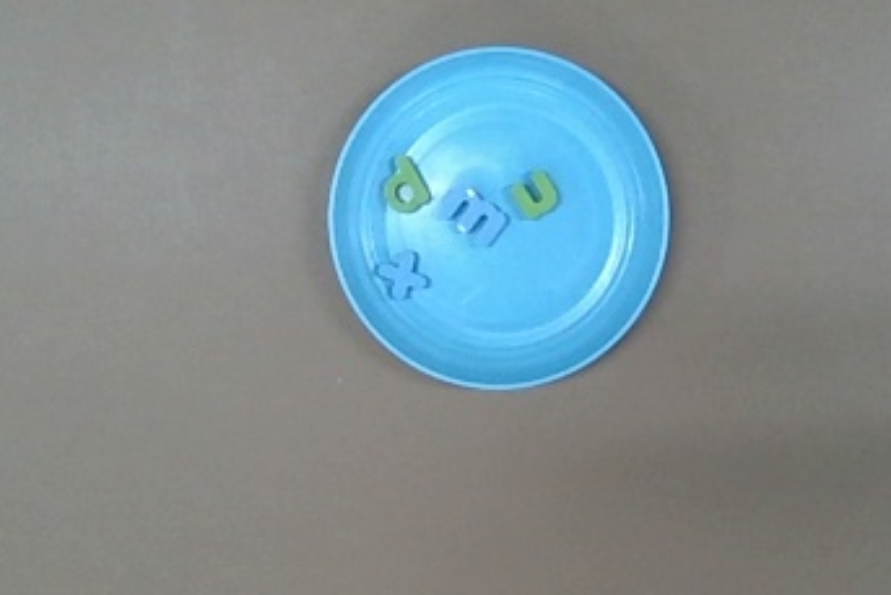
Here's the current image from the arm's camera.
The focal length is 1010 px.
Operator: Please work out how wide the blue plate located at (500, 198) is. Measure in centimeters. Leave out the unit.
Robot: 20.0
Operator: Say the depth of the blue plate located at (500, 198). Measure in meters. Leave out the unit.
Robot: 0.609
